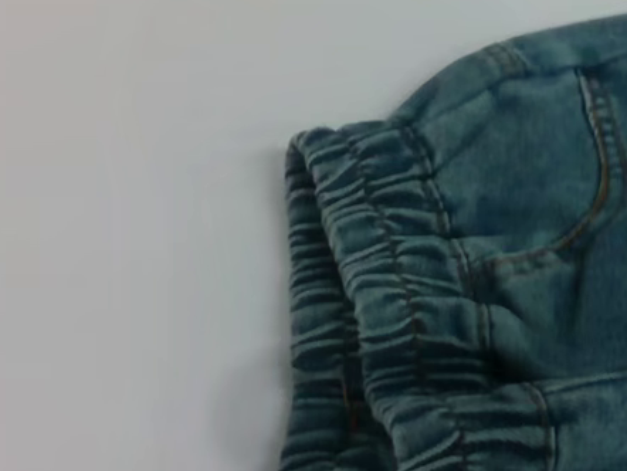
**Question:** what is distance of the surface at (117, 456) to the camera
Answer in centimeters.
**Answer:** 26.5

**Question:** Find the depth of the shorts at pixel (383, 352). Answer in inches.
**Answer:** 10.5

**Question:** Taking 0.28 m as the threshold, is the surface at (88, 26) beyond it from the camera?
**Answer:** Yes

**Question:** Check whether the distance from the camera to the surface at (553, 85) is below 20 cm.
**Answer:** No

